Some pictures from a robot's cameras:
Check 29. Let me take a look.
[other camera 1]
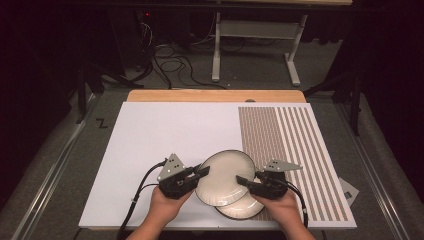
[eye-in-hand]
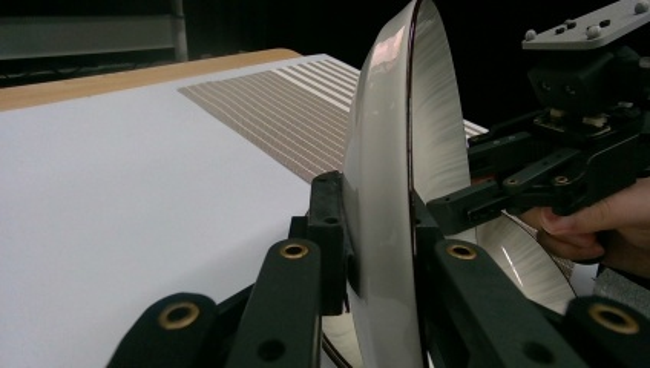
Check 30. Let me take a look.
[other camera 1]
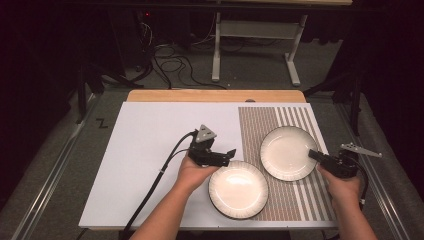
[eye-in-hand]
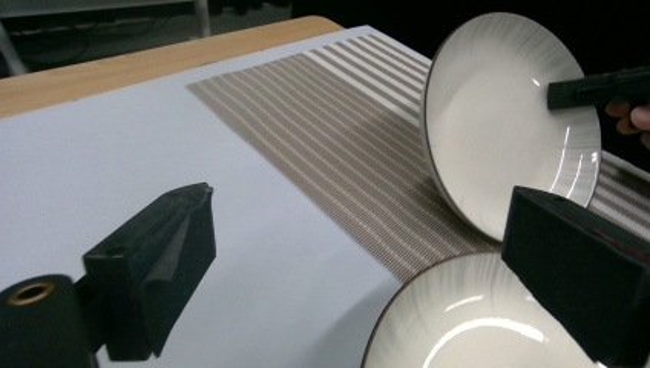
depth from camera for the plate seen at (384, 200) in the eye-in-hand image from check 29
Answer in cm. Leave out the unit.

8

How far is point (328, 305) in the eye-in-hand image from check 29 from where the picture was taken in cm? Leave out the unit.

8

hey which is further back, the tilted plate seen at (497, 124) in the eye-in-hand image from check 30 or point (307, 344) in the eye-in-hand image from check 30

tilted plate seen at (497, 124) in the eye-in-hand image from check 30

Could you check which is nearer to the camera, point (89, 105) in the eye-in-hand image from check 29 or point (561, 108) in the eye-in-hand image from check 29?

point (561, 108) in the eye-in-hand image from check 29

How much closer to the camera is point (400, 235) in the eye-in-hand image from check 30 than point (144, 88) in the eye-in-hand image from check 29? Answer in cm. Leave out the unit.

16

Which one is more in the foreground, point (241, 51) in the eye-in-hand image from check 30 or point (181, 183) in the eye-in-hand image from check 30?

point (181, 183) in the eye-in-hand image from check 30

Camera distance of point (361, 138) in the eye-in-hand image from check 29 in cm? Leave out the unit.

8

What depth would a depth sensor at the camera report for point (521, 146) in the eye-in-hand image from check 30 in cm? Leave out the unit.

29

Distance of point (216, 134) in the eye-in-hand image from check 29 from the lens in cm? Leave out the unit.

35

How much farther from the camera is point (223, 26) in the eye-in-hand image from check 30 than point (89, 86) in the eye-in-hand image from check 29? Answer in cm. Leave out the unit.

123

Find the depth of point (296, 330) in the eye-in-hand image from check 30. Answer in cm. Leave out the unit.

19

